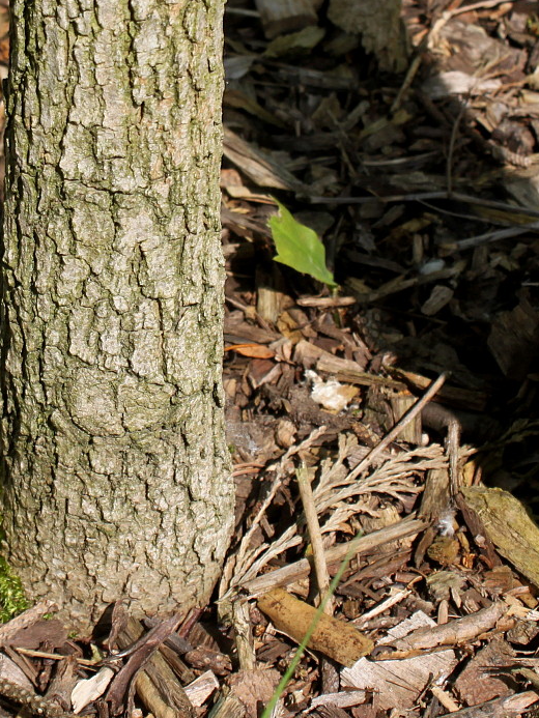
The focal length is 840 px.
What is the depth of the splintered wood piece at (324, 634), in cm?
236.3
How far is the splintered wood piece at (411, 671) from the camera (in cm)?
229.1
